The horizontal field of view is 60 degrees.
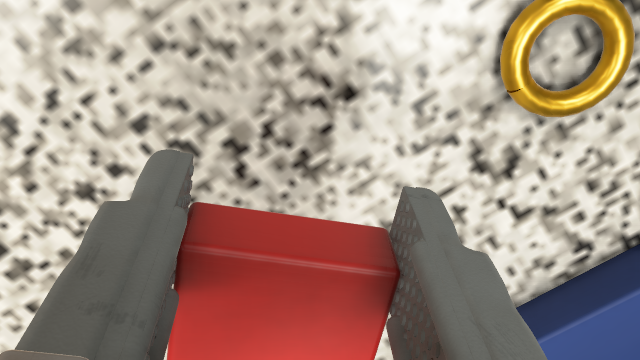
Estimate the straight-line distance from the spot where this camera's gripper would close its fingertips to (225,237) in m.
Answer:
0.024

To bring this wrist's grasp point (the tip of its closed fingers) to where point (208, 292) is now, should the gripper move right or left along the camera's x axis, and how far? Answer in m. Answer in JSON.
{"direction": "left", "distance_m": 0.020}

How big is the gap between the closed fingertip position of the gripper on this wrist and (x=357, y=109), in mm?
73

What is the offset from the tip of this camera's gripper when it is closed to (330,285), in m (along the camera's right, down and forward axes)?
(0.010, 0.017, -0.016)

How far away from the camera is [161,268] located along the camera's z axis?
0.100 metres

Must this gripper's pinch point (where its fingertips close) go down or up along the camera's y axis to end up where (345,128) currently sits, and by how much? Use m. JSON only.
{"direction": "up", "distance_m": 0.029}

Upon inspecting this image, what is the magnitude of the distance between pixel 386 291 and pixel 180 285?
1.99 inches

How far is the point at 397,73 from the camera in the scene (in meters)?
0.207

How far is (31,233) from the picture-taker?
0.228m

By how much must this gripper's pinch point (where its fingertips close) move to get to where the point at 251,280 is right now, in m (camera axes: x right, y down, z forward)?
(-0.009, 0.015, -0.018)

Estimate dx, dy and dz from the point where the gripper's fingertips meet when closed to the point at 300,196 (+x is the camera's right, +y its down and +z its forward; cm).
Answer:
(0.0, -0.3, 7.4)

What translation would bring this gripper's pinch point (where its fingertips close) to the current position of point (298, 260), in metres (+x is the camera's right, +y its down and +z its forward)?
(0.002, 0.010, -0.019)

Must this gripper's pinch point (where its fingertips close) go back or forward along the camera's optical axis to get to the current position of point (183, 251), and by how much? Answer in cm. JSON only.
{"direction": "back", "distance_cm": 2.2}

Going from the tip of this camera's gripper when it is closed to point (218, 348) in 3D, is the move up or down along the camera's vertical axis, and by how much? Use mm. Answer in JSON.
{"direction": "down", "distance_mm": 34}

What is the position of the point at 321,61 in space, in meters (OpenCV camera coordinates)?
(0.001, -0.043, 0.203)

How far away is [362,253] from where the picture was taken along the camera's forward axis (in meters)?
0.141

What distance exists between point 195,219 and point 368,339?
0.055 metres

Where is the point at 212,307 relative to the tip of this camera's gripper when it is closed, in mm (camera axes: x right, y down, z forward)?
(-19, 22, -14)

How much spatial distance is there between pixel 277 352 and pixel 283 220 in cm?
3.5

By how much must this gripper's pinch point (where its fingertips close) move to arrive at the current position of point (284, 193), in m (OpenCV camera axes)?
(-0.007, -0.004, 0.073)
